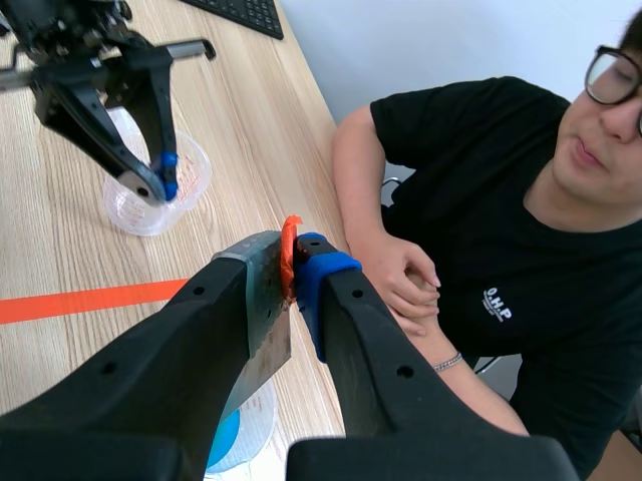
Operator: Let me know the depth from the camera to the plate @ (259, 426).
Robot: Approx. 31.6cm.
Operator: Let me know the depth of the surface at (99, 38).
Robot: Approx. 22.1cm.
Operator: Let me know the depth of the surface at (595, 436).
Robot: Approx. 50.4cm.
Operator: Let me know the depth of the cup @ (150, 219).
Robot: Approx. 37.5cm.
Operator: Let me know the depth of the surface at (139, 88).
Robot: Approx. 24.4cm.
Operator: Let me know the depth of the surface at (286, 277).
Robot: Approx. 12.3cm.
